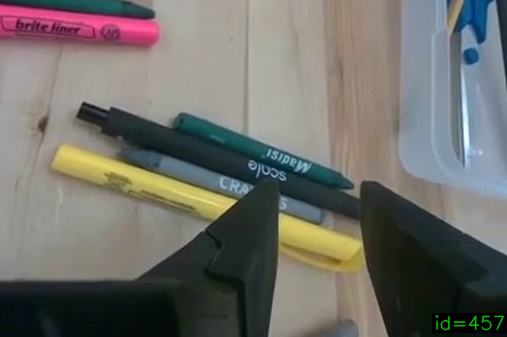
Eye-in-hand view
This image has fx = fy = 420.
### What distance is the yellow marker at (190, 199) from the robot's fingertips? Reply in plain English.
The separation between the fingertips and the yellow marker at (190, 199) measures 0.062 m.

